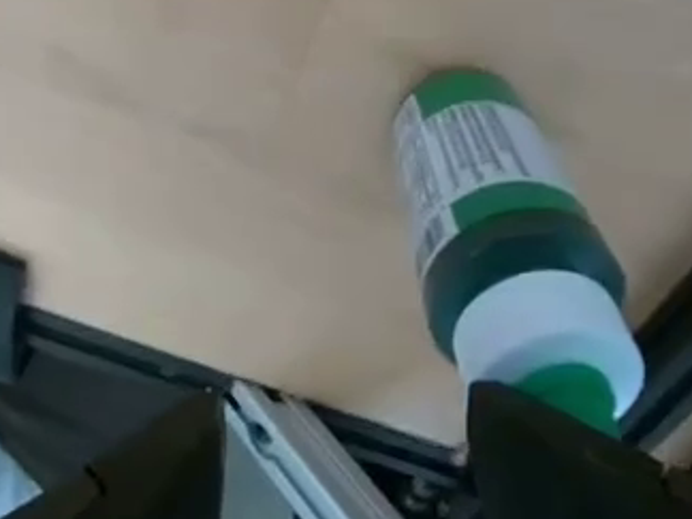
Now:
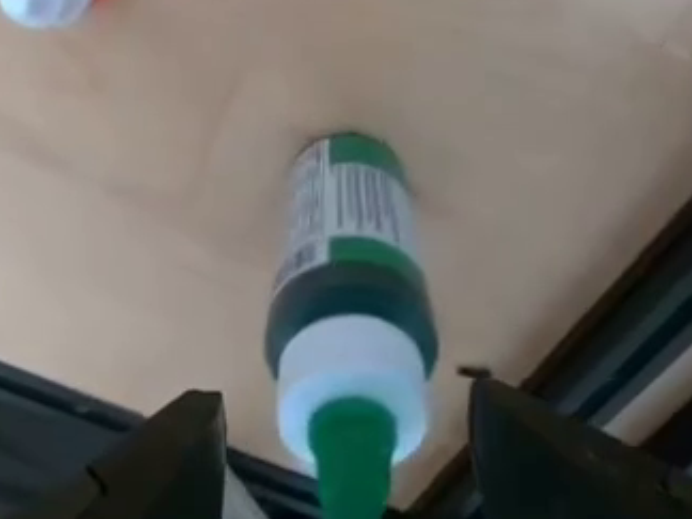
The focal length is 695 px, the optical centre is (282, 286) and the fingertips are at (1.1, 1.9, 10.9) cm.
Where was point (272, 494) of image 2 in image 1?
[375, 456]
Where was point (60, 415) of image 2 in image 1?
[149, 379]
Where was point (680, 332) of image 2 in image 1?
out of view
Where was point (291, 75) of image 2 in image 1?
out of view
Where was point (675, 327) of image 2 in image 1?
out of view
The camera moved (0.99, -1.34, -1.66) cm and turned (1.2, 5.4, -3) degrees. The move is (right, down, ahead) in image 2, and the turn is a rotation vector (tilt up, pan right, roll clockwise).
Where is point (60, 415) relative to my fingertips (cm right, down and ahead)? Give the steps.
In image 1: (149, 379)
Lens distortion: small
With the camera's turn undone = (149, 379) rotated by (-1.2, -5.4, 3) degrees = (74, 387)
Shift in y = 387 − 415 = -28 px
Pixels from centre = 387 − 286 = 101 px
Depth = (focal length × move down − pixels from centre × move ahead) ÷ shift = (695 × (-1.34) − 101 × (-1.66)) ÷ (-28) = (-931.3 − (-167.66)) ÷ (-28) = -763.64 ÷ (-28) = 27.3 cm
Right of the camera = (x − centre x) × depth ÷ focal length = (60 − 282) × 27.3 ÷ 695 = -8.7 cm
Down from the camera = (y − centre y) × depth ÷ focal length = (415 − 286) × 27.3 ÷ 695 = 5.1 cm
From the fingertips = (right, down, depth) − fingertips = (-8.7, 5.1, 27.3) − (1.1, 1.9, 10.9) = (-9.8, 3.2, 16.4) cm
Between the fingers? no
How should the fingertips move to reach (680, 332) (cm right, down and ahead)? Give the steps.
In image 1: out of view, so can't triangulate
Estimated depth ≈ 22.5 cm
Right of the camera = (x − centre x) × depth ÷ focal length = (680 − 282) × 22.5 ÷ 695 = 12.9 cm
Down from the camera = (y − centre y) × depth ÷ focal length = (332 − 286) × 22.5 ÷ 695 = 1.5 cm
From the fingertips = (right, down, depth) − fingertips = (12.9, 1.5, 22.5) − (1.1, 1.9, 10.9) = (11.8, -0.4, 11.6) cm
Between the fingers? no
